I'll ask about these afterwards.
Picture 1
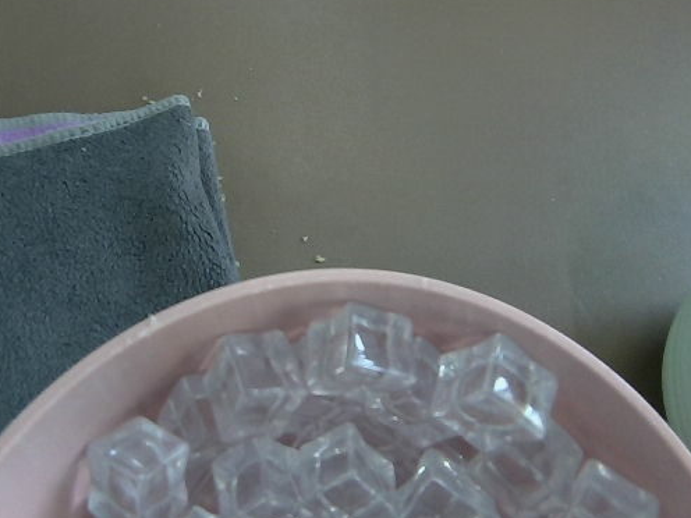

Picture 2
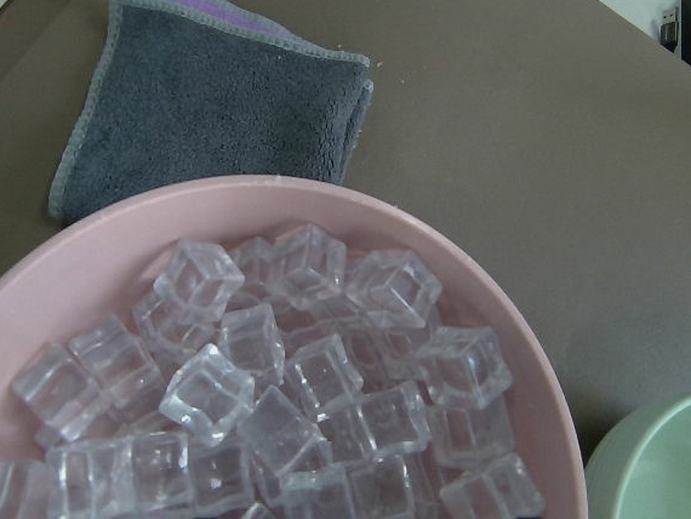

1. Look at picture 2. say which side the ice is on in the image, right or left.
Left
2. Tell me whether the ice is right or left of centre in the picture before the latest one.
Right
